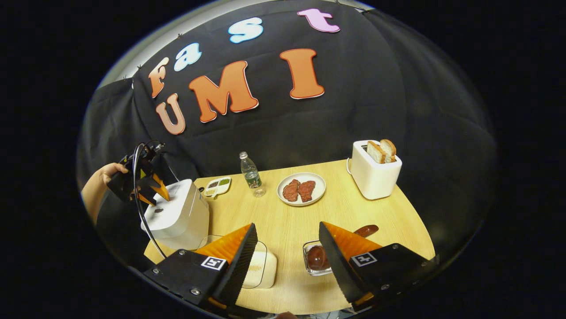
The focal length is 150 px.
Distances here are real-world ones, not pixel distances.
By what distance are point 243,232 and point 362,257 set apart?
0.11 m

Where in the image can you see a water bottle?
(251,173)

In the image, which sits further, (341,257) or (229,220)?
(229,220)

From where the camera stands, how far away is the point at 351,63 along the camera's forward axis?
0.47 meters

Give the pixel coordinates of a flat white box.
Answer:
(261, 270)

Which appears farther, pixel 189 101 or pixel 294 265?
pixel 189 101

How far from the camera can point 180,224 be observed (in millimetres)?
282

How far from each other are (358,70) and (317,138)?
1.558ft

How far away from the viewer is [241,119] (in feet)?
2.20

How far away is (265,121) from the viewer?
67.2 centimetres

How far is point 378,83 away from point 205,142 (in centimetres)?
104.0

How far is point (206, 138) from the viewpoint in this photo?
29.26 inches

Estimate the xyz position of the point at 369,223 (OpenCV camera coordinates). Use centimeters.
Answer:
(26.9, 21.6, 34.8)

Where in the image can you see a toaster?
(375, 170)

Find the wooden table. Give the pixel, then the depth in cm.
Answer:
[283, 217], 47.4 cm

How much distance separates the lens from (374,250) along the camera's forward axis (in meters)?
0.07

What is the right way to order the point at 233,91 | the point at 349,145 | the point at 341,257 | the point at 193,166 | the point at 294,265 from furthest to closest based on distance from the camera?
the point at 193,166 → the point at 349,145 → the point at 233,91 → the point at 294,265 → the point at 341,257

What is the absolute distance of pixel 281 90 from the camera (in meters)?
0.58

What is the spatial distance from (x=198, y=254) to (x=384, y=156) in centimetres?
49.0

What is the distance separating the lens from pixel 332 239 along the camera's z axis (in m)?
0.10

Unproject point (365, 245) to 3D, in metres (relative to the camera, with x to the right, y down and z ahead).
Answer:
(0.066, 0.075, 0.080)

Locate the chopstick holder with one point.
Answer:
(315, 266)
